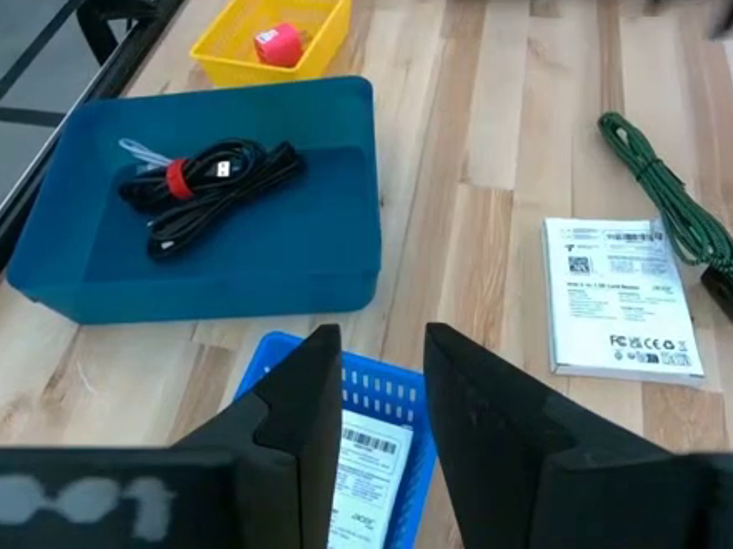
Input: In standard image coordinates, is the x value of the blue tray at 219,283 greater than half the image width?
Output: No
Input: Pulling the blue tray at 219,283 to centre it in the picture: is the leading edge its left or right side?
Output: Right
